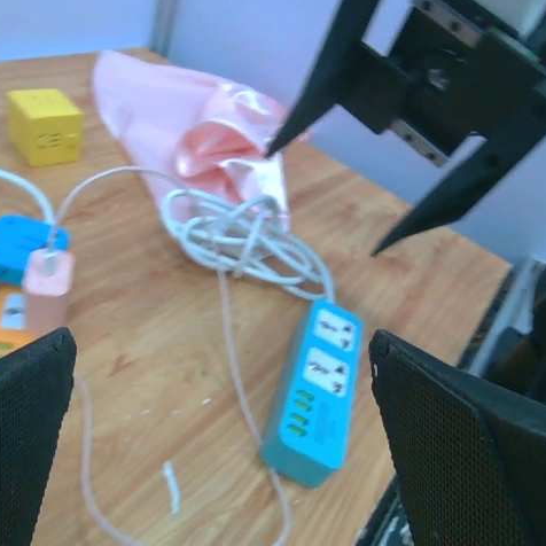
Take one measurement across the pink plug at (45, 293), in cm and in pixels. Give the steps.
Real span ≈ 2.7 cm
Endpoints: (23, 291), (68, 296)
Apparent span = √((68 - 23)² + (296 - 291)²) = 45 px
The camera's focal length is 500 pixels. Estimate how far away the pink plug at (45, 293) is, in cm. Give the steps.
Distance = focal length · real span / apparent span = 500 · 2.7 / 45 = 30.0 cm
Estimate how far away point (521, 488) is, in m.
0.071
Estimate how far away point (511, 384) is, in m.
0.431
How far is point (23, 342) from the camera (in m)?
0.325
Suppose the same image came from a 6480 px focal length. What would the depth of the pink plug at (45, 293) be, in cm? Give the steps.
Distance = focal length · real span / apparent span = 6480 · 2.7 / 45 = 388.8 cm
